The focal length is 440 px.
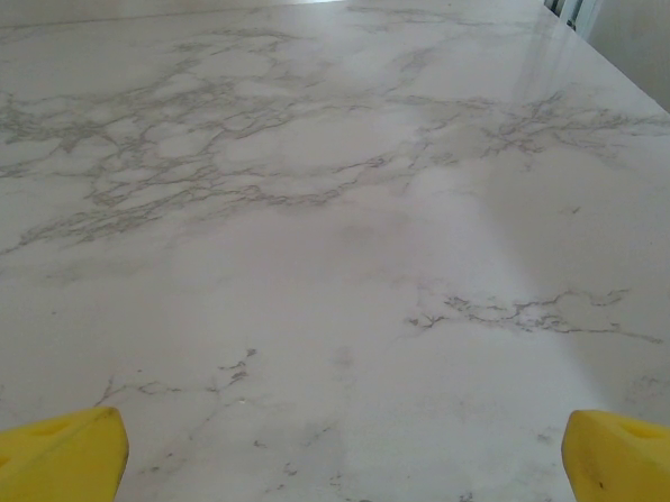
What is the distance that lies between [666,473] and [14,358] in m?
0.209

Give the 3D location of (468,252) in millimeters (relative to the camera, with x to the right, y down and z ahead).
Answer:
(62, 1, 205)

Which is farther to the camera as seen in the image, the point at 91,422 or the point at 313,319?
the point at 313,319

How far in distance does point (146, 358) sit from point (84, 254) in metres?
0.071

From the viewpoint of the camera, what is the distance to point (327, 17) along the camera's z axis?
1.252ft

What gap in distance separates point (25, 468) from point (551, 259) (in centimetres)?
20.1

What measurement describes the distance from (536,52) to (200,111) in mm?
251

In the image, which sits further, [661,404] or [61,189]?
[61,189]

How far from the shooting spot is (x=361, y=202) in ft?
0.751

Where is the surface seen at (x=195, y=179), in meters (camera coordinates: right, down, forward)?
(-0.077, -0.039, 0.245)

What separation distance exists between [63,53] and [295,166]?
9.35 inches

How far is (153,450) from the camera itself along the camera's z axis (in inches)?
5.91

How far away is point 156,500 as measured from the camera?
140 mm

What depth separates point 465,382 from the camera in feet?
0.535

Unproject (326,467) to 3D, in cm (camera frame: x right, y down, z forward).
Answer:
(-0.3, 7.2, 14.5)

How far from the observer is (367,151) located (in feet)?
0.844

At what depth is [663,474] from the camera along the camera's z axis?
0.211 feet

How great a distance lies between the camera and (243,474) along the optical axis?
14.4 centimetres

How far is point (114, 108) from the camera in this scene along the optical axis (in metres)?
0.294

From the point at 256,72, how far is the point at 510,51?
19.2cm

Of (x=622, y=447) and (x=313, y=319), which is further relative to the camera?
(x=313, y=319)

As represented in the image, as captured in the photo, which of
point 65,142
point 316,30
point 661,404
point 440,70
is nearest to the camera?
point 661,404

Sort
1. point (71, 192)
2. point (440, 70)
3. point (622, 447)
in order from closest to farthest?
1. point (622, 447)
2. point (71, 192)
3. point (440, 70)
